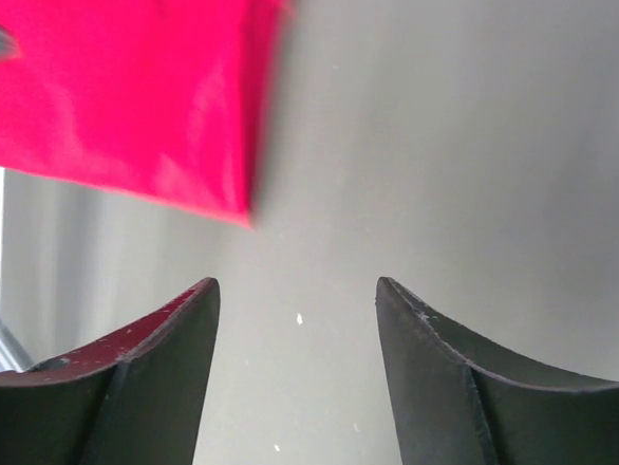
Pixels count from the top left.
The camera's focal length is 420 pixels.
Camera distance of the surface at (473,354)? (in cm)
8.3 cm

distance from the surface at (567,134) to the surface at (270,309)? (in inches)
8.4 in

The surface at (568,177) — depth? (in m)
0.187 m

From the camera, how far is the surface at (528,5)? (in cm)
19.1 cm

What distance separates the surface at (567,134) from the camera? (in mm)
186 mm

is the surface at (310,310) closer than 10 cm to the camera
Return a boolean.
False

